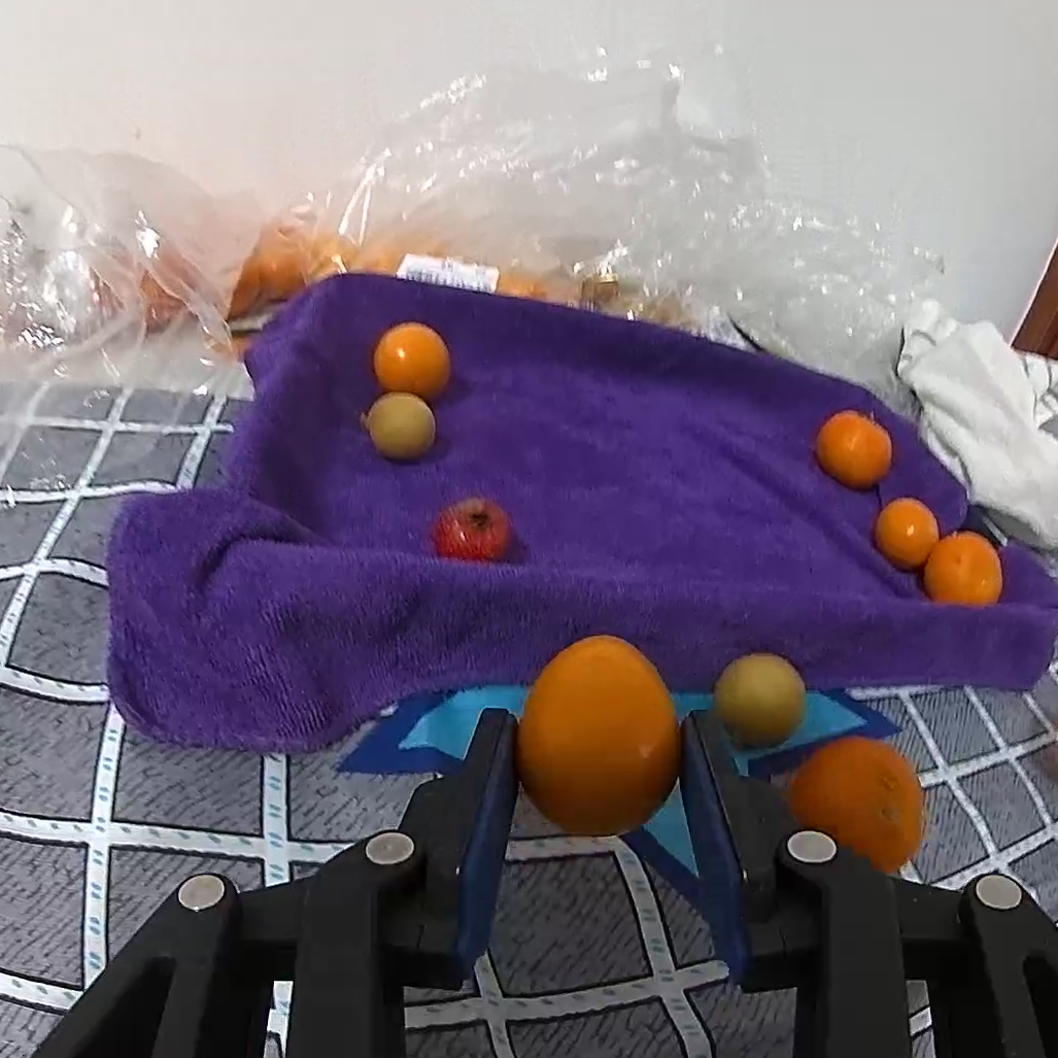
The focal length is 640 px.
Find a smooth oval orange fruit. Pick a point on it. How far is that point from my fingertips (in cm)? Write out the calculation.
Where the fingertips would meet: at (596, 732), depth ≈ 13.1 cm
Smooth oval orange fruit: at (599, 751), depth ≈ 10.7 cm
Forward = object depth - fingertip depth = 10.7 - 13.1 = -2.4 cm
Right of the fingertips ≈ 0.1 cm
Down from the fingertips ≈ -0.3 cm
Distance = √(forward² + right² + down²) = √((-2.4)² + 0.1² + (-0.3)²) = 2.4 cm
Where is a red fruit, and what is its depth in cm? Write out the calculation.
Location: (473, 533)
Edges: (434, 526), (511, 531)
Span in the image = √((511 - 434)² + (531 - 526)²) = 77 px
True span ≈ 2.3 cm
Distance from the camera = focal length · true span / span in the image = 640 · 2.3 / 77 = 19.1 cm
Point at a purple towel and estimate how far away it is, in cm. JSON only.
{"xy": [284, 602], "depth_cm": 12.7}
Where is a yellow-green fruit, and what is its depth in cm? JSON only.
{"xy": [759, 705], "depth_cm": 17.2}
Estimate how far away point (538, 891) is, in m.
0.13
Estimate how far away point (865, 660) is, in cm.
20.4
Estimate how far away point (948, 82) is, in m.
0.38
